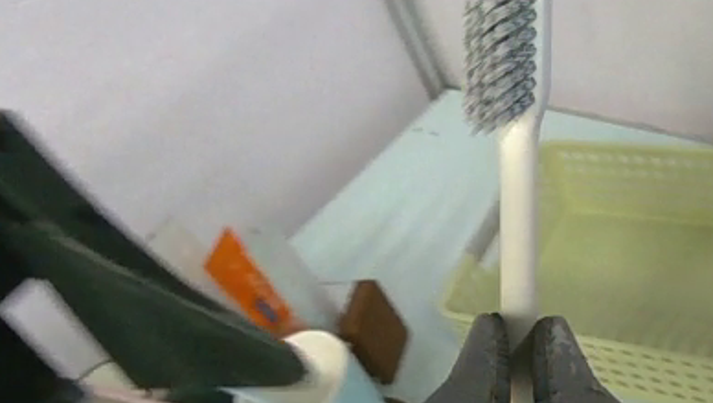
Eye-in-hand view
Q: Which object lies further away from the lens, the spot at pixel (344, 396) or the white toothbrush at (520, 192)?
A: The spot at pixel (344, 396)
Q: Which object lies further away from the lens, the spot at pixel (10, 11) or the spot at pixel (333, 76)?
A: The spot at pixel (333, 76)
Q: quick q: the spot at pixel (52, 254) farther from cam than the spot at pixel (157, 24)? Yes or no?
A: No
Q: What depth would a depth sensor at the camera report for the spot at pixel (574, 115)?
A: Roughly 0.879 m
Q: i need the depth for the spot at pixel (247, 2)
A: Roughly 0.892 m
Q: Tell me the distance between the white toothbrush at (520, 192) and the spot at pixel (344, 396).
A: Roughly 0.430 m
